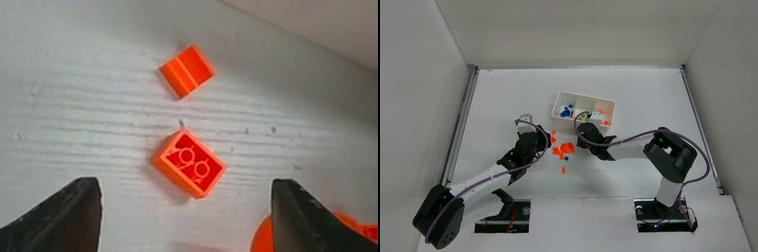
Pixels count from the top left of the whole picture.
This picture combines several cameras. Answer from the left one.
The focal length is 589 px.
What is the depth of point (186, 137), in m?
0.231
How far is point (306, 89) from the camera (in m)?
0.273
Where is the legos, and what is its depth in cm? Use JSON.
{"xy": [191, 164], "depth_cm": 23.1}
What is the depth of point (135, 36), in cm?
24.3
